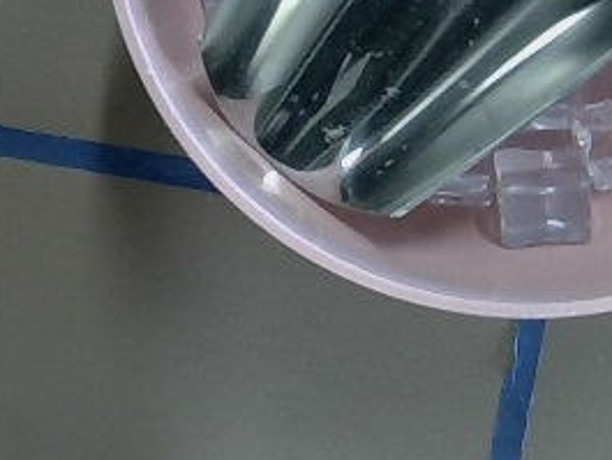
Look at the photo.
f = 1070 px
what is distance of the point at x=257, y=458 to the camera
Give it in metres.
About 0.355 metres.
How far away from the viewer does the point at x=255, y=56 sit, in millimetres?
About 281 millimetres.
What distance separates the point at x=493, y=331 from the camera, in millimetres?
About 357 millimetres.
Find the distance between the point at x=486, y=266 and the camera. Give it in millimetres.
About 292 millimetres.
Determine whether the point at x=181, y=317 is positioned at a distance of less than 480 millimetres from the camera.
Yes.
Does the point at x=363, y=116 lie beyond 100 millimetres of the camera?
Yes.
